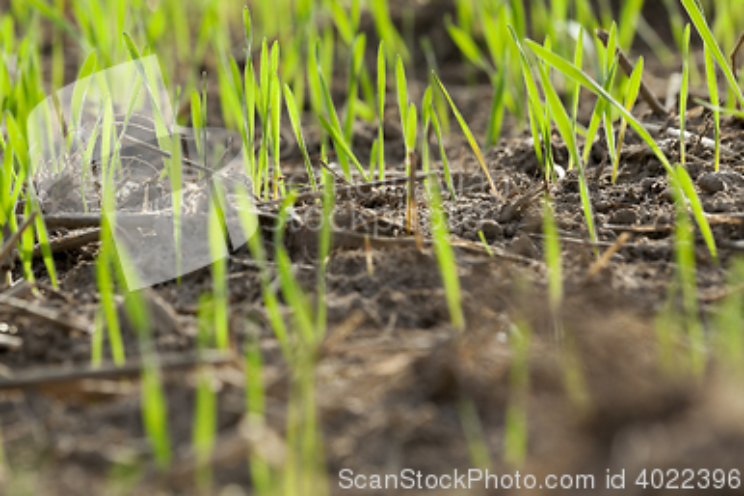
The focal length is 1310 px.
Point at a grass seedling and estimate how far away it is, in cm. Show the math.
Location: (640, 132)
Edge pixels: (531, 41), (716, 255)
Span in pixels = √((716 - 531)² + (255 - 41)²) = 283 px
Actual span ≈ 10.0 cm
Depth = focal length × actual span / span in pixels = 1310 × 10.0 / 283 = 46.3 cm
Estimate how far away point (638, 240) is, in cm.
48.1
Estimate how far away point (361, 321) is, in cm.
44.1
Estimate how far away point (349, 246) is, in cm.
49.0
